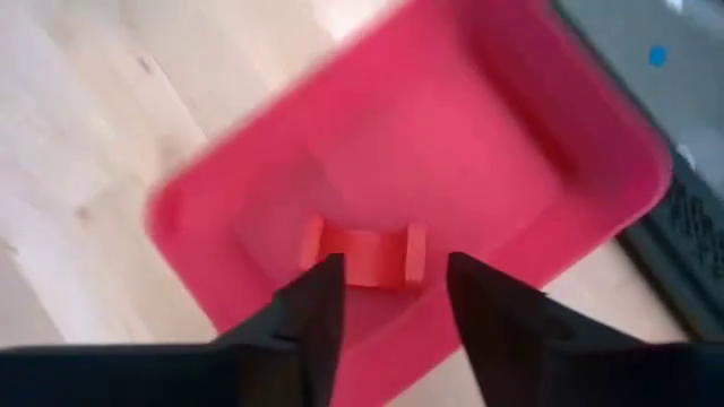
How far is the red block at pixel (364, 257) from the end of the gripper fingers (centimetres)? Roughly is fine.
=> 9 cm
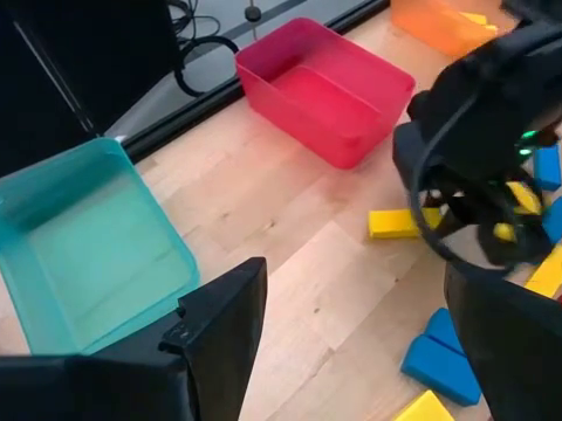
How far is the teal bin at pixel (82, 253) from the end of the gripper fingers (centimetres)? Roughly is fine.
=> 35 cm
